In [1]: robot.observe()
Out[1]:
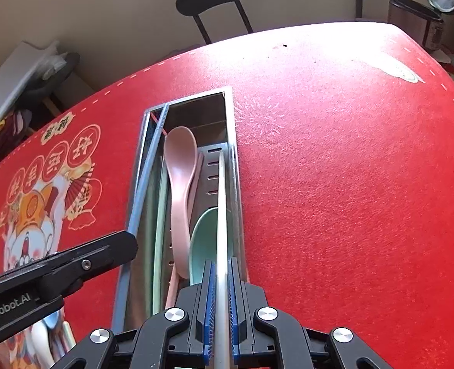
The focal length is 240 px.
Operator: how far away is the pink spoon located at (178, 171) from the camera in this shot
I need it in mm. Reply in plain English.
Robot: Somewhere near 228 millimeters.
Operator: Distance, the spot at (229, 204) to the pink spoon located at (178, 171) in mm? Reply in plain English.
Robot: About 81 millimeters.
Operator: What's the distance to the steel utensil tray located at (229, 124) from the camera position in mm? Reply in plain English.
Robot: Around 203 millimeters.
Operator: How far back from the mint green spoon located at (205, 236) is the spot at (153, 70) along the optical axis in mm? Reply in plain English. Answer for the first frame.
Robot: It's 186 millimeters deeper.
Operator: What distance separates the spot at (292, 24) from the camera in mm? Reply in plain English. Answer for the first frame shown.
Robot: Somewhere near 961 millimeters.
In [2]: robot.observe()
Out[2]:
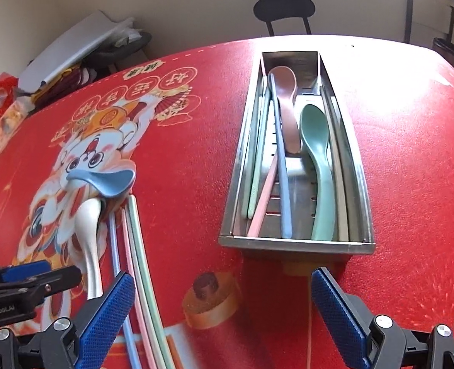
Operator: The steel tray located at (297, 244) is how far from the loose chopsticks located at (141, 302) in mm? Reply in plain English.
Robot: Close to 128 millimeters.
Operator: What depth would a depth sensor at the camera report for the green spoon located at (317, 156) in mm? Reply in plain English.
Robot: The green spoon located at (317, 156) sits about 196 millimeters away.
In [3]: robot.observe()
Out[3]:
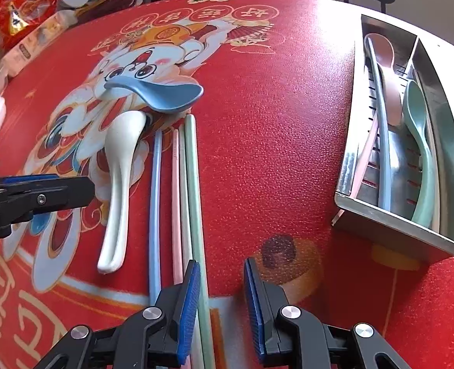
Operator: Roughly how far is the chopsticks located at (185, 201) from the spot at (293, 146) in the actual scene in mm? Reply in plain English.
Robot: approx 84 millimeters
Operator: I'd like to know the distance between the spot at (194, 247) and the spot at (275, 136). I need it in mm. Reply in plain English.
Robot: I'd say 97 millimeters.
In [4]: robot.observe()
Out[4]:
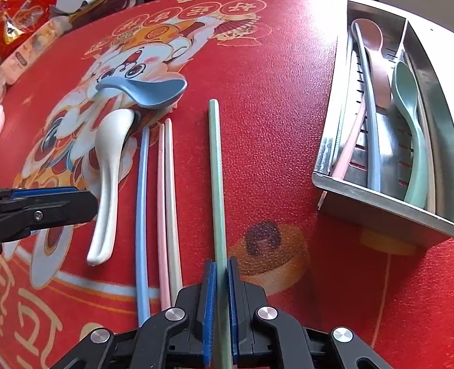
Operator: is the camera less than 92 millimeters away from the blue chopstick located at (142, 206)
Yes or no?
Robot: no
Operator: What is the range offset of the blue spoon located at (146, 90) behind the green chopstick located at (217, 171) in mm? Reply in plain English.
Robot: The blue spoon located at (146, 90) sits 48 millimeters further back.
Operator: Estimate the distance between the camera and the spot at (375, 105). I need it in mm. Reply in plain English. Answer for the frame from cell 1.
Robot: Approximately 228 millimeters.
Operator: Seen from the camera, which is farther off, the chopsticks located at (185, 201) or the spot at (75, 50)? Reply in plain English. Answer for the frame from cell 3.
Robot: That's the spot at (75, 50).
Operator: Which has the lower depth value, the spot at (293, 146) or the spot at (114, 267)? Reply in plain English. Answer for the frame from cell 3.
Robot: The spot at (114, 267), it seems.
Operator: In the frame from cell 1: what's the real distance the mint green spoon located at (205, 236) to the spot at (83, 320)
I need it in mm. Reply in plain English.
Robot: About 170 millimeters.
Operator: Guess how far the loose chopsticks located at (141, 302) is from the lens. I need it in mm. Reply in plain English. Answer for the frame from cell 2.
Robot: 165 millimeters or so.
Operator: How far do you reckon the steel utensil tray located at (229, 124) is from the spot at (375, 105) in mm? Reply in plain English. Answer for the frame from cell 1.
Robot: They're about 177 millimeters apart.
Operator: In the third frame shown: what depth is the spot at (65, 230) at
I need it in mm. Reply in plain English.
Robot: The spot at (65, 230) sits about 160 millimeters away.
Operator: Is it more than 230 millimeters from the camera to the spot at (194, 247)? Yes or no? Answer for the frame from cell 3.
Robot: no
